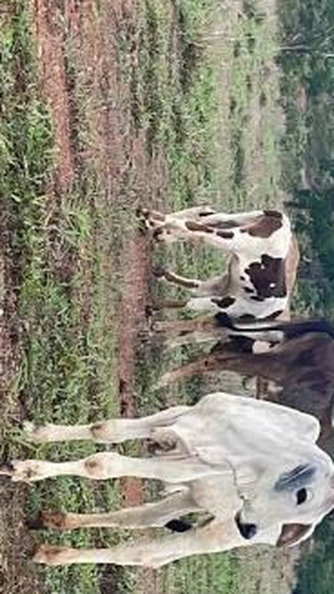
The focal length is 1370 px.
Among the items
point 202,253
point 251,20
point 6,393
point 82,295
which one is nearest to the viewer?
point 6,393

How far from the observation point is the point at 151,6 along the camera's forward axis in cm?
1424

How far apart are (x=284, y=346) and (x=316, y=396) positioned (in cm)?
54

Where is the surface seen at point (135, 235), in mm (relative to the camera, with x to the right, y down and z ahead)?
(-293, -569, 12687)

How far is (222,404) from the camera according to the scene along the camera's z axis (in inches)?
372

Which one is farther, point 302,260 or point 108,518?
point 302,260

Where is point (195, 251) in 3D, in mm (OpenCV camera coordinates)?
(316, -509, 15406)

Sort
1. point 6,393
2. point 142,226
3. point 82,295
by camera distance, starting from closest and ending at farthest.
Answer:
point 6,393, point 82,295, point 142,226

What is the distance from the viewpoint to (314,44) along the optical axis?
23.1 m

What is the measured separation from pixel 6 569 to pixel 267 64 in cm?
1400

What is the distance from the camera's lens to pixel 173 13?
50.4ft

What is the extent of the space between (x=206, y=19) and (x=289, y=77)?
19.5 feet

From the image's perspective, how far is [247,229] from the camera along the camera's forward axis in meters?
12.3

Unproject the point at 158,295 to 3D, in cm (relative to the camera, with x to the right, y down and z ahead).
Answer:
(-8, -2, 1346)

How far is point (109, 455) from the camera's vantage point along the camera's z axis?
8813 mm

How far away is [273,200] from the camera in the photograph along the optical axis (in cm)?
2040

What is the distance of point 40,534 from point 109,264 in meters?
3.30

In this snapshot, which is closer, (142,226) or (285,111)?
(142,226)

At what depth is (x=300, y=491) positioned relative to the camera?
9281 mm

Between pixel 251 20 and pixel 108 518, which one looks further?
pixel 251 20

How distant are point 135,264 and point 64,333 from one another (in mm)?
2671

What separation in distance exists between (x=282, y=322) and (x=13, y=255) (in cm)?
397

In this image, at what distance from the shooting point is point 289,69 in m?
22.6
